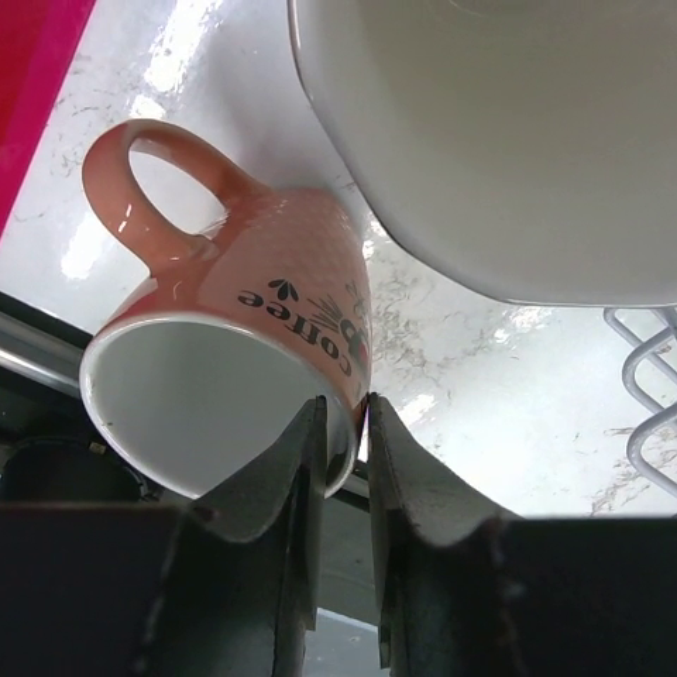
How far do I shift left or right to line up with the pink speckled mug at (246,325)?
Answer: Should be 2.0 cm to the left.
